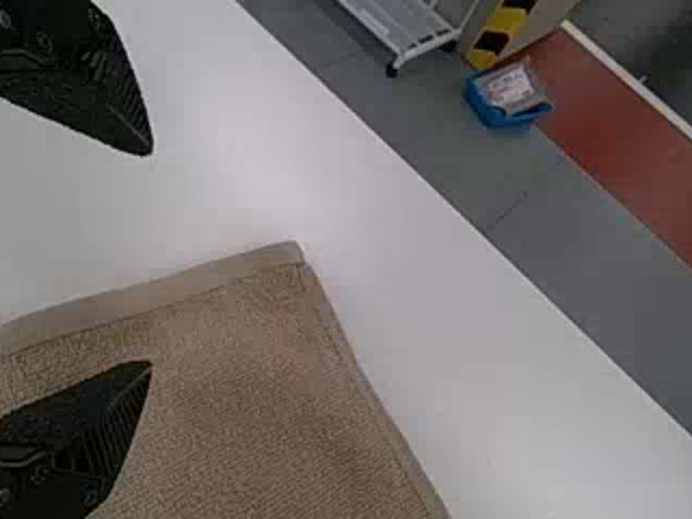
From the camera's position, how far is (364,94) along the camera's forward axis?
1.625m

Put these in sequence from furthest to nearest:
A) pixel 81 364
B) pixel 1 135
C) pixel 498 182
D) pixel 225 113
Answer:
pixel 498 182 → pixel 225 113 → pixel 1 135 → pixel 81 364

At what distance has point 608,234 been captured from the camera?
1.694 metres

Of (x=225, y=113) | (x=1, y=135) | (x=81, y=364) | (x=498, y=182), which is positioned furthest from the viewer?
(x=498, y=182)

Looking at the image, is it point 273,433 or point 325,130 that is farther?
point 325,130

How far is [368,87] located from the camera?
5.406ft

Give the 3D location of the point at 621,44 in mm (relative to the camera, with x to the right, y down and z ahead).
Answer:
(1480, -1158, 2538)

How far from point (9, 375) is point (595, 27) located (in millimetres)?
3073

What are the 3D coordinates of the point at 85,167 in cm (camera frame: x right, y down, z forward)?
(-14.5, -5.1, 25.5)

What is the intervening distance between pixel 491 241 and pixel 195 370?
136.7 centimetres

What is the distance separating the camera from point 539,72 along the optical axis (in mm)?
2104

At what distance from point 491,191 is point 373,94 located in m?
0.531

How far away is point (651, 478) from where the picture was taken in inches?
11.14

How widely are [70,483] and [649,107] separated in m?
2.783

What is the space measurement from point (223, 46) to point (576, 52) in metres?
2.474

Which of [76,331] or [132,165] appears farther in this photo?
[132,165]

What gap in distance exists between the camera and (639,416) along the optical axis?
11.90 inches

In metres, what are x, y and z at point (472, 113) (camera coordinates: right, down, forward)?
(0.475, -0.551, 1.775)

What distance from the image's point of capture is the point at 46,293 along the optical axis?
0.217 metres

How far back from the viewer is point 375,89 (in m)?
1.655

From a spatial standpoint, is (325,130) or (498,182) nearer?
(325,130)

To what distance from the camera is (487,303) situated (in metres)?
0.304

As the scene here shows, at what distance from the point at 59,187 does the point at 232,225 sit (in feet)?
0.306
